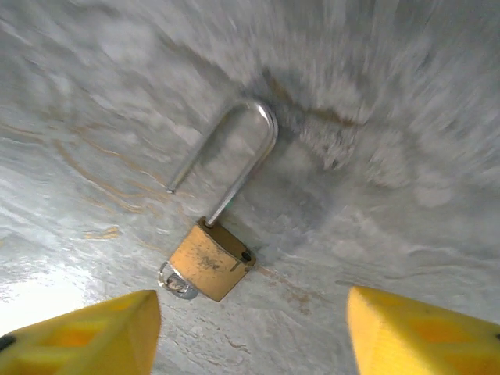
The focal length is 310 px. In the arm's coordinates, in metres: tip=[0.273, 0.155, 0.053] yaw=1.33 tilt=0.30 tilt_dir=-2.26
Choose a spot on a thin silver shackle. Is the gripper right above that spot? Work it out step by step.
Thin silver shackle: pixel (244, 144)
Where the gripper would land: (278, 242)
Error right in the picture ≈ -0.013 m
Error up in the picture ≈ 0.042 m
Picture right, in the arm's axes = (cos(yaw), sin(yaw)) = (cos(1.33), sin(1.33)) = (0.238, 0.971)
Picture up, in the arm's axes = (-sin(yaw), cos(yaw)) = (-0.971, 0.238)
Move = error right × picture right + error up × picture up = -0.013 × (0.238, 0.971) + 0.042 × (-0.971, 0.238) = (-0.044, -0.003) m
Target = tip + move = (0.273, 0.155) + (-0.044, -0.003) = (0.229, 0.152) m
Length of the move = √((-0.044)² + (-0.003)²) = 0.044 m
Lined up (within 0.02 m)? 0.044 ≥ 0.02, so no
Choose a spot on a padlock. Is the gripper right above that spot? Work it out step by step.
Padlock: pixel (210, 262)
Where the gripper would land: (278, 242)
Error right in the picture ≈ -0.026 m
Error up in the picture ≈ -0.005 m
Picture right, in the arm's axes = (cos(yaw), sin(yaw)) = (cos(1.33), sin(1.33)) = (0.238, 0.971)
Picture up, in the arm's axes = (-sin(yaw), cos(yaw)) = (-0.971, 0.238)
Move = error right × picture right + error up × picture up = -0.026 × (0.238, 0.971) + (-0.005) × (-0.971, 0.238) = (-0.001, -0.026) m
Target = tip + move = (0.273, 0.155) + (-0.001, -0.026) = (0.272, 0.129) m
Length of the move = √((-0.001)² + (-0.026)²) = 0.026 m
Lined up (within 0.02 m)? 0.026 ≥ 0.02, so no
